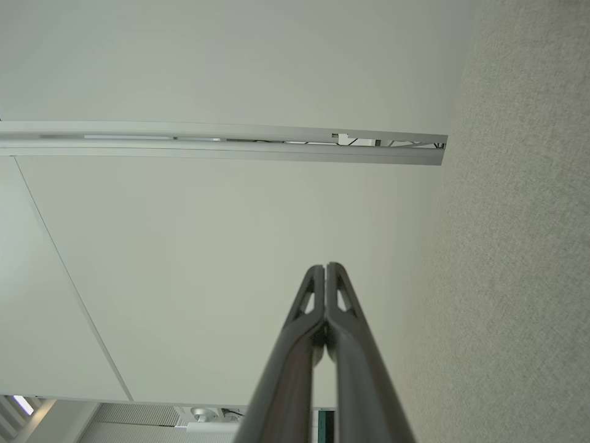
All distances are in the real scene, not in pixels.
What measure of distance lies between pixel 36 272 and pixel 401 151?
1068mm

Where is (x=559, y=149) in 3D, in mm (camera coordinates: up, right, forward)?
(44, 160, 169)

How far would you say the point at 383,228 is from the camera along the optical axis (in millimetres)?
758

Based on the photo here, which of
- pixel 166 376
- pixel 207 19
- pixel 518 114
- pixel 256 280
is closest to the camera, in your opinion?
pixel 518 114

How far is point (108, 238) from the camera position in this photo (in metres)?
0.86

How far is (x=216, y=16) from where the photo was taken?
0.62 meters

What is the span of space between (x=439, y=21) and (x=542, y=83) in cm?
48.9

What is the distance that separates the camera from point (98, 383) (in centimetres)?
110.9

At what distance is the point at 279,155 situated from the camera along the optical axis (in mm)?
720

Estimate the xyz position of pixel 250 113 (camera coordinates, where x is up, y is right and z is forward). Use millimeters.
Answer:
(235, -96, 691)

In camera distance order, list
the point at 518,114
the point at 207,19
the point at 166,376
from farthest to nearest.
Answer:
1. the point at 166,376
2. the point at 207,19
3. the point at 518,114

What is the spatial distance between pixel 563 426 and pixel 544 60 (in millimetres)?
229

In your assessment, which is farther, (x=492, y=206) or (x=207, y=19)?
(x=207, y=19)

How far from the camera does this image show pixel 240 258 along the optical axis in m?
0.84

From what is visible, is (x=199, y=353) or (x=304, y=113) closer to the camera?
(x=304, y=113)

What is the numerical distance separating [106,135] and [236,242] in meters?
0.39

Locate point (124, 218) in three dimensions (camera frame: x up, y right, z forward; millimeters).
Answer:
(6, -443, 830)

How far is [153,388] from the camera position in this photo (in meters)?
1.09

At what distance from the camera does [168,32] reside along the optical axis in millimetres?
644

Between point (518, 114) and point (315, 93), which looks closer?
point (518, 114)

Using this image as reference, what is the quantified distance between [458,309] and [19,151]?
999mm

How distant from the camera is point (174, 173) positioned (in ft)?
2.52

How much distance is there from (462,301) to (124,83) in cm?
77.0
